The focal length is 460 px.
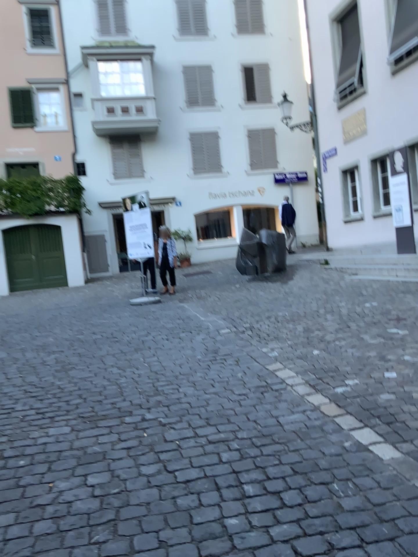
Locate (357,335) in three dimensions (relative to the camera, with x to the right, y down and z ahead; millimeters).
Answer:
(1502, 632, 4664)

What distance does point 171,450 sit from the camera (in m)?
2.70

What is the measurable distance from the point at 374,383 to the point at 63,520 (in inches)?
91.6

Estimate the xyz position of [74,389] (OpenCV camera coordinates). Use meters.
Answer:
(-1.15, 1.00, 3.95)

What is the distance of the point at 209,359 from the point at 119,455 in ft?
6.35

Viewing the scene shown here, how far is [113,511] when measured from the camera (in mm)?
2158

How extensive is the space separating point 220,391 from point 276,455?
1110mm

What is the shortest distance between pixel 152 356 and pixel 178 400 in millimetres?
1330

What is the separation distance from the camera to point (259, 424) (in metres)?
2.96

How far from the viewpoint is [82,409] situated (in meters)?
3.48

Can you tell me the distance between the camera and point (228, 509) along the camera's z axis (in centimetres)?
212

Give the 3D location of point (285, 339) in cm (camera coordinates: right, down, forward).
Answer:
(82, 71, 489)

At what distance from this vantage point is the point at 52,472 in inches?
101

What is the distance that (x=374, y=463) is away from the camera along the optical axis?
2.38m

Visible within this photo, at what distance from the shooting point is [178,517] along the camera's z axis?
208cm

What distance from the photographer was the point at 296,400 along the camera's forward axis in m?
3.29

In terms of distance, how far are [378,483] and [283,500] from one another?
476 millimetres
